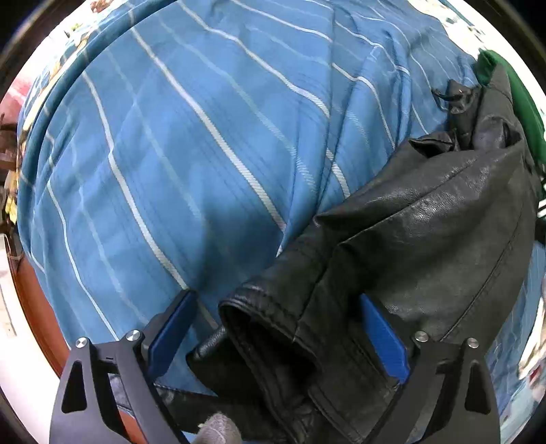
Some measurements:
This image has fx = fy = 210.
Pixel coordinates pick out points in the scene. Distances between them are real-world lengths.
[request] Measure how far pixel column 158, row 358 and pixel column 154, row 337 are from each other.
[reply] Around 0.9 centimetres.
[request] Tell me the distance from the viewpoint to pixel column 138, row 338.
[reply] Around 6.5 centimetres.
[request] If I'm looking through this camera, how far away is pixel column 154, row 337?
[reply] Around 6.8 centimetres.
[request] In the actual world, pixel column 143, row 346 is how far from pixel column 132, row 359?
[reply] Around 0.9 centimetres.
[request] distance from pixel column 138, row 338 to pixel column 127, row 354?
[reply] Around 1.0 centimetres.
